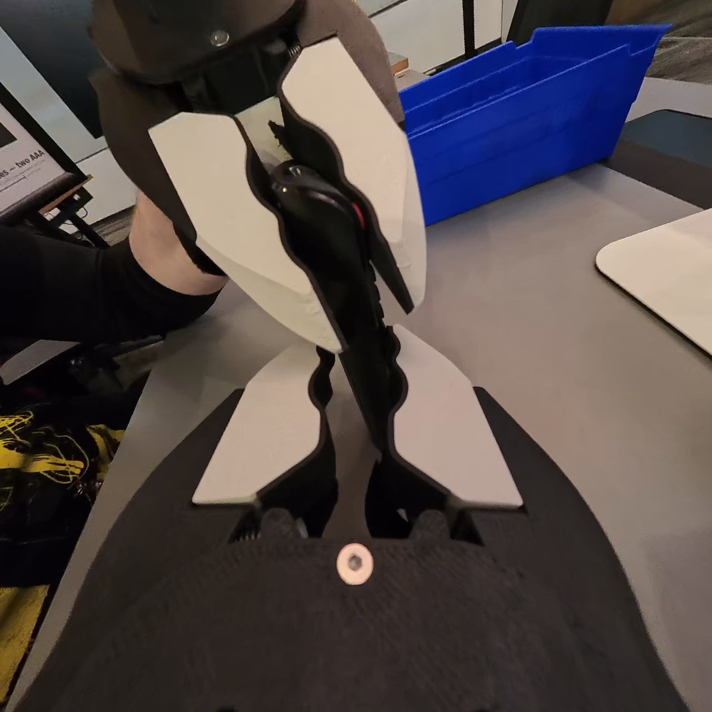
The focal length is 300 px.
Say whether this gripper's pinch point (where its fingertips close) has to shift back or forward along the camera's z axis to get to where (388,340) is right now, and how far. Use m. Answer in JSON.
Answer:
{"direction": "back", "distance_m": 0.018}

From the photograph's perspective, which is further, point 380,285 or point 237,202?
point 380,285

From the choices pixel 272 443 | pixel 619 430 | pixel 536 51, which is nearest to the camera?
pixel 272 443

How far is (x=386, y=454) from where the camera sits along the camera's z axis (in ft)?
0.251

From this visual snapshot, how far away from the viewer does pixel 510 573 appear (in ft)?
0.160

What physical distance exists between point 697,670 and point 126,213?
19.363ft

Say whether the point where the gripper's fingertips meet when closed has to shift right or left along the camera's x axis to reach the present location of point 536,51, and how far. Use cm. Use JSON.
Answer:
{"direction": "right", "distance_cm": 24.4}

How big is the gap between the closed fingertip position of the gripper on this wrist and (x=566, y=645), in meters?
0.117

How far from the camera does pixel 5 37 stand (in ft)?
10.721

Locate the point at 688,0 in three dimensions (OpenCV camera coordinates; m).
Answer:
(3.024, -3.240, 2.720)

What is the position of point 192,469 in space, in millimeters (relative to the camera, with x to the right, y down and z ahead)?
(-37, 26, 68)

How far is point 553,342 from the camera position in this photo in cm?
22.0

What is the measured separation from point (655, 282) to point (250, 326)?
0.372 meters

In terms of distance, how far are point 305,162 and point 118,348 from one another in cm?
218.6

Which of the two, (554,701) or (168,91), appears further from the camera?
(168,91)

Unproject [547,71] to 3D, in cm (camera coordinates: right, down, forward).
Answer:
(25.3, -37.6, 39.6)

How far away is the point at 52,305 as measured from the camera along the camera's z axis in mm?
293

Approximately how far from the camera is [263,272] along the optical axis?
0.085 m

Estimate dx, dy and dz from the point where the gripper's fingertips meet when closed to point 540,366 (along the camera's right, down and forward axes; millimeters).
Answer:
(131, 16, 68)

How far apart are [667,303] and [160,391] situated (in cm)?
45.9

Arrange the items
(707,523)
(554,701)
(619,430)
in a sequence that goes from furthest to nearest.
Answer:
1. (619,430)
2. (707,523)
3. (554,701)

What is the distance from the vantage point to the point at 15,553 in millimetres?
224

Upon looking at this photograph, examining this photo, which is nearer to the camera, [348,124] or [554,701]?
[554,701]

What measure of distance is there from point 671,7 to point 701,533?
500.4 centimetres

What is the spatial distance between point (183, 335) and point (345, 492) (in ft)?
1.016

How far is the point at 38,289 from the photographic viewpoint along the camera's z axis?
0.284 metres

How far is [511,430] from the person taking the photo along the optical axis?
80 mm
